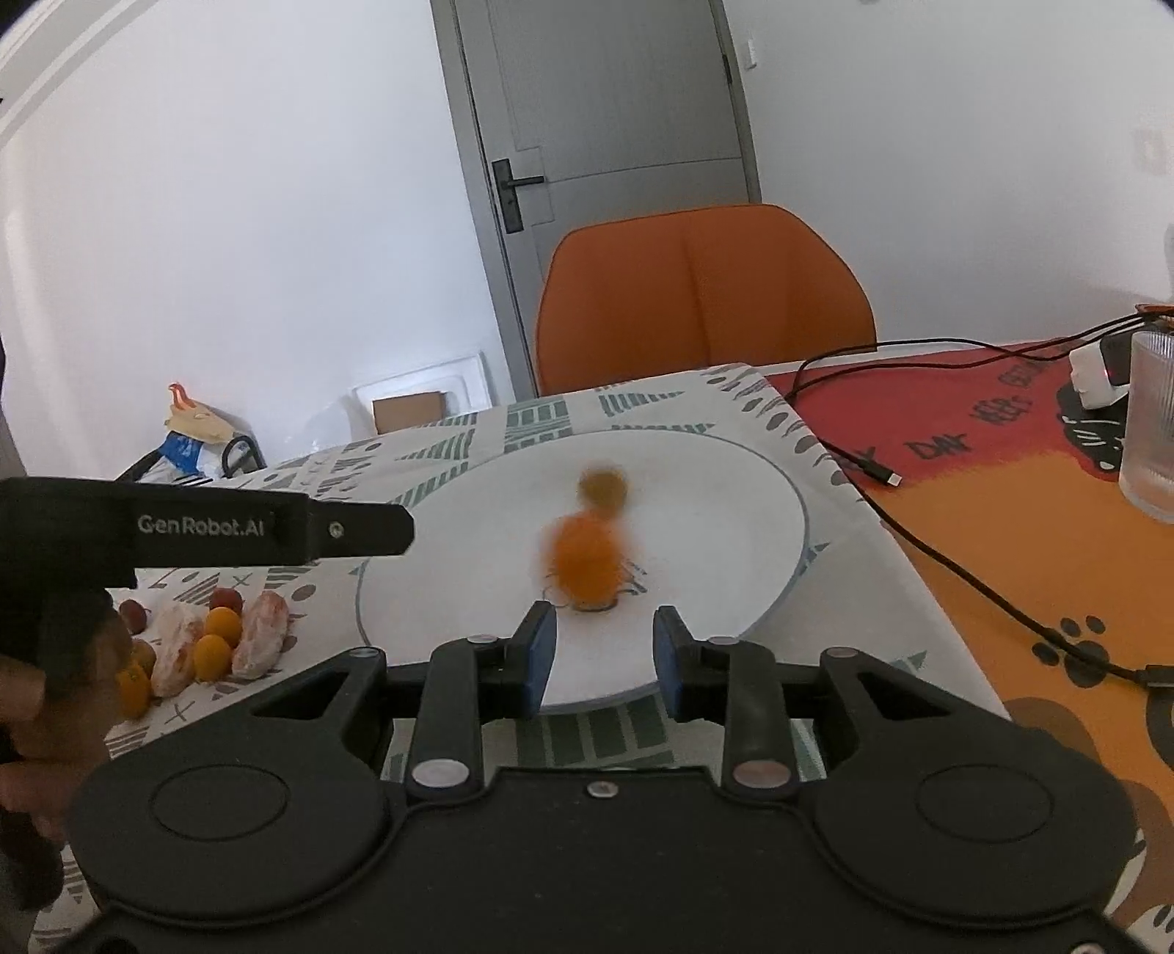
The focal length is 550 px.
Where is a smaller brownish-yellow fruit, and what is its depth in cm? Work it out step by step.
Location: (602, 487)
Edges: (578, 492), (626, 492)
Apparent span = 626 - 578 = 48 px
Physical span ≈ 2.8 cm
Depth = focal length × physical span / apparent span = 550 × 2.8 / 48 = 32.1 cm
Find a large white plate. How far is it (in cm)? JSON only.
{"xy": [734, 529], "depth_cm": 25.4}
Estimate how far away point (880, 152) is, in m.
0.84
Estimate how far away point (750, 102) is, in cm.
132.6
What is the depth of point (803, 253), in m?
0.70
